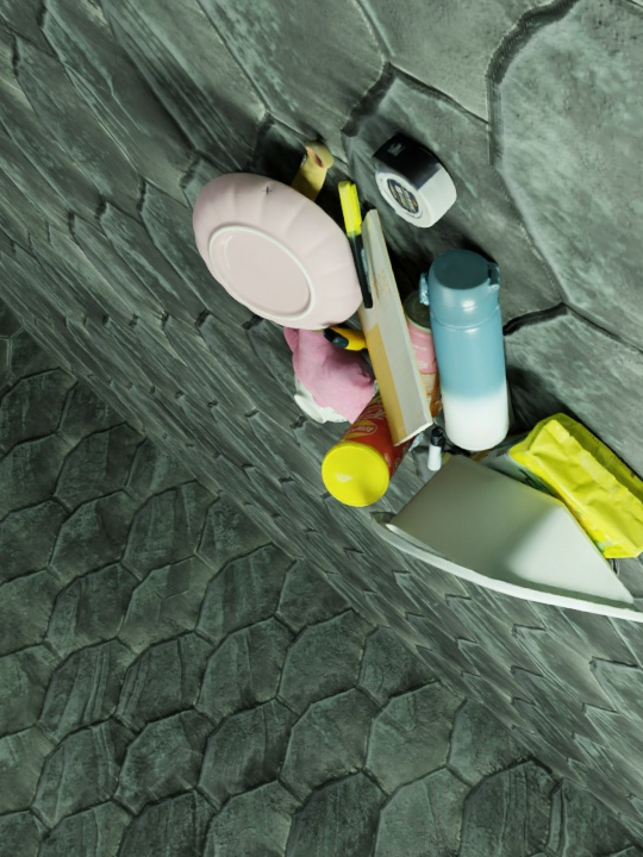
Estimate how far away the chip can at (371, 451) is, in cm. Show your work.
Edges: (379, 395), (350, 506)
Actual size parallel to the image plane ≈ 12.6 cm
Size in pixels = √((379 - 350)² + (506 - 395)²) = 115 px
Focal length ≈ 1090 px
Distance from the camera = focal length · actual size / size in pixels = 1090 · 12.6 / 115 = 119.4 cm
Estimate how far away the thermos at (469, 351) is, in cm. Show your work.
Edges: (457, 249), (473, 452)
Actual size parallel to the image plane ≈ 18.6 cm
Size in pixels = √((473 - 457)² + (452 - 249)²) = 204 px
Distance from the camera = focal length · actual size / size in pixels = 1090 · 18.6 / 204 = 99.4 cm
